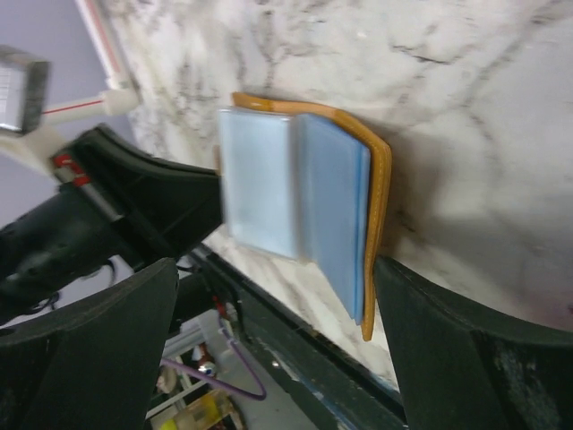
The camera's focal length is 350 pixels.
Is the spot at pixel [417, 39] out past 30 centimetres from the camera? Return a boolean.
false
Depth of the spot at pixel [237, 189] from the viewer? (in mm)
234 millimetres
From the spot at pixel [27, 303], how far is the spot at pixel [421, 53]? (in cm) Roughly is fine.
27 centimetres
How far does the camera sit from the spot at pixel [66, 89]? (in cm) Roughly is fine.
63 centimetres
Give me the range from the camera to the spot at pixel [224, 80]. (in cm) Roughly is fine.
26 centimetres
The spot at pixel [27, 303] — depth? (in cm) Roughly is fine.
23 centimetres
